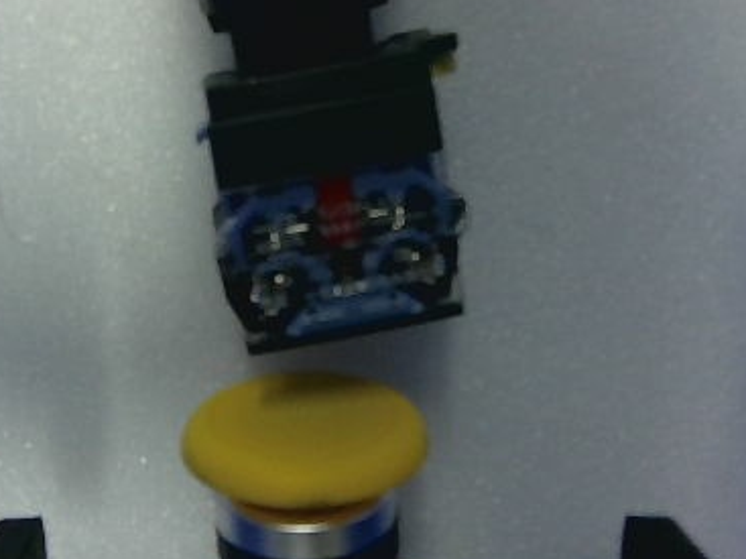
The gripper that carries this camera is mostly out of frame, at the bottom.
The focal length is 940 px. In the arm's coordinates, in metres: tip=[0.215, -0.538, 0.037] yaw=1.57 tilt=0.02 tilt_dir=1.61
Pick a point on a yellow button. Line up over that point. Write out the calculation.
Yellow button: pixel (312, 440)
Where the gripper would land: (342, 536)
Gap right in the image: about -0.006 m
Gap up in the image: about 0.022 m
Image right, in the arm's axes = (cos(yaw), sin(yaw)) = (cos(1.57), sin(1.57)) = (0.001, 1.000)
Image up, in the arm's axes = (-sin(yaw), cos(yaw)) = (-1.000, 0.001)
Move = gap right * image right + gap up * image up = -0.006 * (0.001, 1.000) + 0.022 * (-1.000, 0.001) = (-0.022, -0.006) m
New position = tip + move = (0.215, -0.538) + (-0.022, -0.006) = (0.193, -0.544) m
Length of the move = sqrt((-0.022)^2 + (-0.006)^2) = 0.023 m
Already lined up (within 0.02 m)? 0.023 >= 0.02, so no
